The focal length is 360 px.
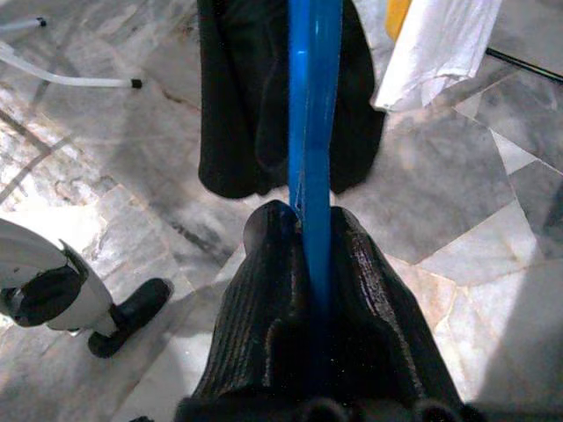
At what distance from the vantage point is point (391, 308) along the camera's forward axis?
0.202 feet

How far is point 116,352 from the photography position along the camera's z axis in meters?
0.694

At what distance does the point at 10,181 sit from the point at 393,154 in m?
0.967

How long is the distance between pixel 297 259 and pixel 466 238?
84.7 centimetres

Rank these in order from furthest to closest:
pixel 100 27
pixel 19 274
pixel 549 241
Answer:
pixel 100 27 > pixel 549 241 > pixel 19 274

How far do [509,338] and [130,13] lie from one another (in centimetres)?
138.7

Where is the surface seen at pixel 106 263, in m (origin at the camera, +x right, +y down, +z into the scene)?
(-0.391, 0.120, 0.792)

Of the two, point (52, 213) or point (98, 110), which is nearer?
point (52, 213)

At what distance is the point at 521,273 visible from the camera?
0.770 metres

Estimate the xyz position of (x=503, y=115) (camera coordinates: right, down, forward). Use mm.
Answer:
(594, -252, 951)

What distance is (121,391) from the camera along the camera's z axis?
0.688 metres

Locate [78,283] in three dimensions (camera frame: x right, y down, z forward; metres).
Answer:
(-0.273, 0.099, 0.477)

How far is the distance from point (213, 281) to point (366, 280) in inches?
28.73

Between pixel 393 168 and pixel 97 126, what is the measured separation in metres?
0.790

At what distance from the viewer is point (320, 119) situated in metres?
0.069

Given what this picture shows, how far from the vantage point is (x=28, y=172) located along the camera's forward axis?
2.966 feet

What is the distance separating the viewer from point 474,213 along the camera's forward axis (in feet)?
2.732

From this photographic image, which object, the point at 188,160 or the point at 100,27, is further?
the point at 100,27

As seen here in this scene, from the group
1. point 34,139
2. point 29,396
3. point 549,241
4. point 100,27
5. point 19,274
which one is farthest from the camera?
point 100,27

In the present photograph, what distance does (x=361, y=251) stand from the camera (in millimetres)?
70

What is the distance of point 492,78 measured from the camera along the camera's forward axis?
1.008 m

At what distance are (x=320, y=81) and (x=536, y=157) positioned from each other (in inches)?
41.19
